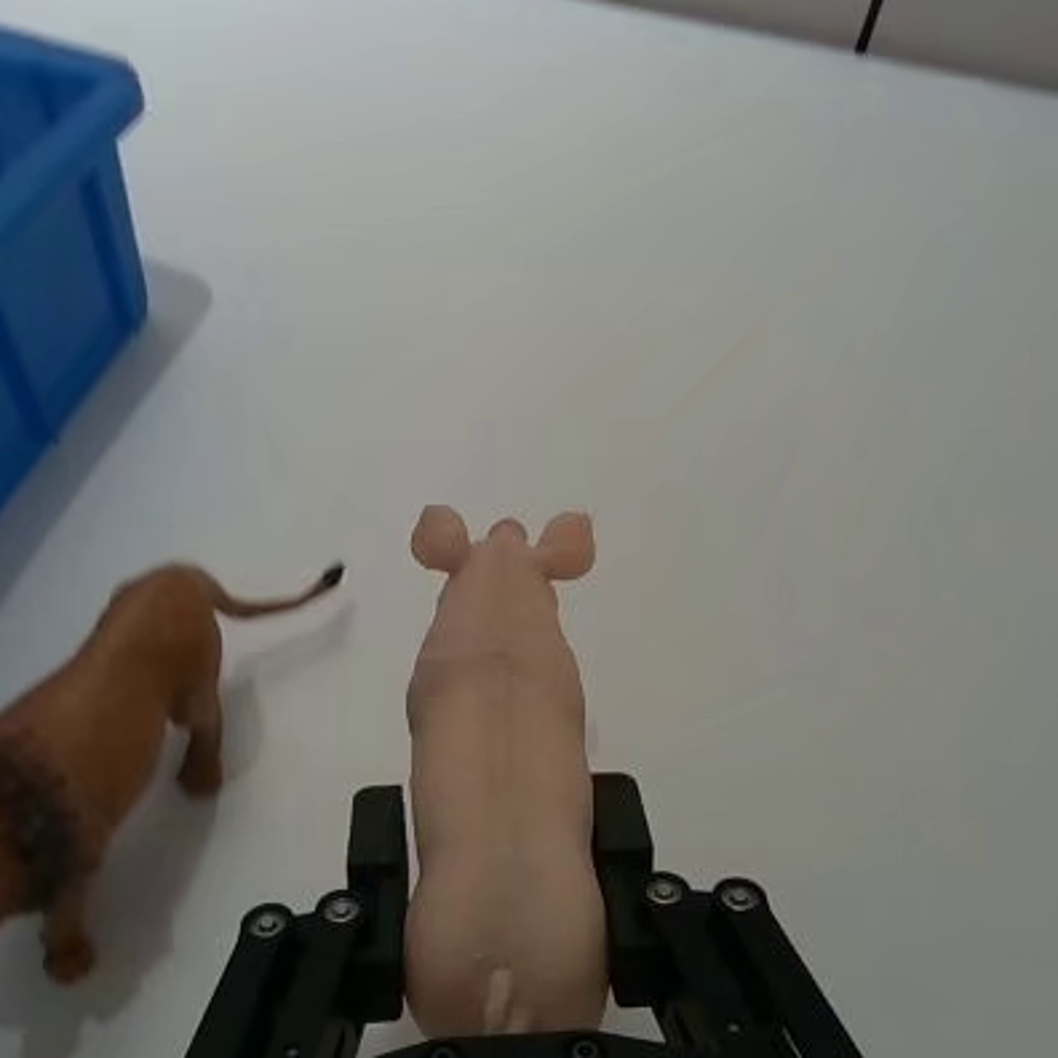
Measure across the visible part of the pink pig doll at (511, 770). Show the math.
Physical span ≈ 2.7 cm
Edge pixels: (410, 770), (589, 770)
Span in pixels = 589 - 410 = 179 px
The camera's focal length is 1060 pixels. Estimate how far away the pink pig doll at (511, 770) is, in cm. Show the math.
Distance from the camera = focal length * physical span / span in pixels = 1060 * 2.7 / 179 = 16.0 cm
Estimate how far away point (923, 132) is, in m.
0.39
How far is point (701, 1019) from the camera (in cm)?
12.9
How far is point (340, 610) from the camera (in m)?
0.25
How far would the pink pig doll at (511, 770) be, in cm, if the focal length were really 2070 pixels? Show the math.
Distance from the camera = focal length * physical span / span in pixels = 2070 * 2.7 / 179 = 31.2 cm
